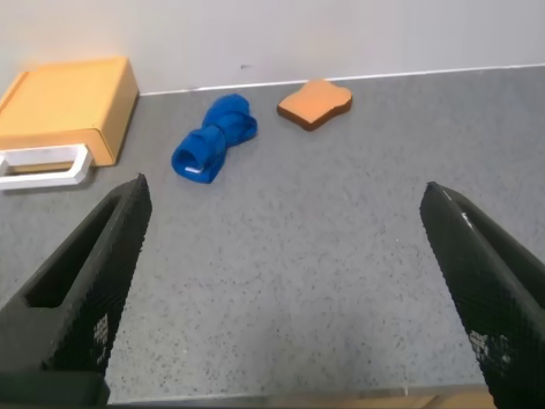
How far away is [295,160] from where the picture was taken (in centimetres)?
58.7

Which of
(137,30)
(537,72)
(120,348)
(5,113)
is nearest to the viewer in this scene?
(120,348)

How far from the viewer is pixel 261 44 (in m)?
0.681

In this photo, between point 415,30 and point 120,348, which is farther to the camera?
point 415,30

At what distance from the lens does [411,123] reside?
25.04 inches

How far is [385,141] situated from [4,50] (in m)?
0.688

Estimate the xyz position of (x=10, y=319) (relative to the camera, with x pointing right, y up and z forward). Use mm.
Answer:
(-50, -22, 68)

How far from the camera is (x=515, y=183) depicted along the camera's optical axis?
1.762 ft

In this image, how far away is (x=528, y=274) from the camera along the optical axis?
8.8cm

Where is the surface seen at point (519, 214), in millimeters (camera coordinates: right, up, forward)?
(322, -13, 501)

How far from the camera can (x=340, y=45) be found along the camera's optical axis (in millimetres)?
693

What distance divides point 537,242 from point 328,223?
0.837ft

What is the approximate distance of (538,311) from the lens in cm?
7.7

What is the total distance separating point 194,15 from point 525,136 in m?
0.575

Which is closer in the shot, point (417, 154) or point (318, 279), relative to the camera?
point (318, 279)

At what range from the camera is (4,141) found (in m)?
0.538

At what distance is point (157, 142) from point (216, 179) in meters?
0.144

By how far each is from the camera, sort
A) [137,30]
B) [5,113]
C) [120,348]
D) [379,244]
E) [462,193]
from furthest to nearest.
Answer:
[137,30]
[5,113]
[462,193]
[379,244]
[120,348]

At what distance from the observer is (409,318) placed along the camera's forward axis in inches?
16.21

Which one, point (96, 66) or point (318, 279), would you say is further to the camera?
point (96, 66)

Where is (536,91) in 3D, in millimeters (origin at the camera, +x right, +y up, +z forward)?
(466, 199, 681)

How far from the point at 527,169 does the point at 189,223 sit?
0.490 meters
